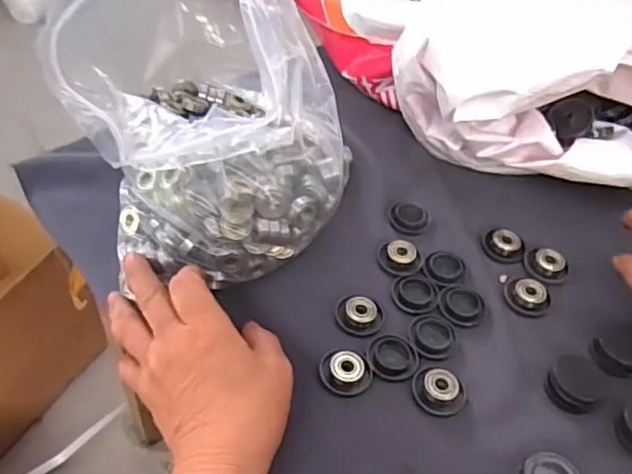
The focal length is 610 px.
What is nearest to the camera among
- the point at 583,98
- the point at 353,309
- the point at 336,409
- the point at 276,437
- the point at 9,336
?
the point at 276,437

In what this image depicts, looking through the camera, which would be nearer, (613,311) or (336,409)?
(336,409)

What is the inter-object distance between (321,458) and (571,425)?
0.523ft

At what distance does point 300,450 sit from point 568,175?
0.29 metres

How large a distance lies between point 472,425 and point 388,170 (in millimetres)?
229

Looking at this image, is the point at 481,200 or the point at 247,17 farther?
the point at 481,200

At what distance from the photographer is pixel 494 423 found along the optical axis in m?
0.39

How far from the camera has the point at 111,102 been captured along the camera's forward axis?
414mm

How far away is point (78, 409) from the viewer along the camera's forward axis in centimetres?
87.9

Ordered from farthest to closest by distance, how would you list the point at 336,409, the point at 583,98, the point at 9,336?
the point at 9,336 > the point at 583,98 > the point at 336,409

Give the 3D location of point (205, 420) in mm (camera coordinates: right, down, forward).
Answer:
(-61, 101, 333)

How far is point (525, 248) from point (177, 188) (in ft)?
0.90

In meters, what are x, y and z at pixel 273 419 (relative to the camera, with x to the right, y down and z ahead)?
(-0.024, 0.102, 0.341)

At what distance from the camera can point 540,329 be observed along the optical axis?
0.44 meters

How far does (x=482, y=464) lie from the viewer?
1.215 feet

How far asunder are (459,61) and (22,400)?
69.2cm

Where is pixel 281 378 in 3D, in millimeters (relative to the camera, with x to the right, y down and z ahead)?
(-20, 82, 353)

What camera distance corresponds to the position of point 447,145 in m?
0.50

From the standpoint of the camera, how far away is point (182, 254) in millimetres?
407

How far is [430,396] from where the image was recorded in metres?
0.40

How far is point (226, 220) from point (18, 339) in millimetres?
495

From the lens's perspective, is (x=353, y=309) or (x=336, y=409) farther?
(x=353, y=309)

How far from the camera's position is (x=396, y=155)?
21.48 inches
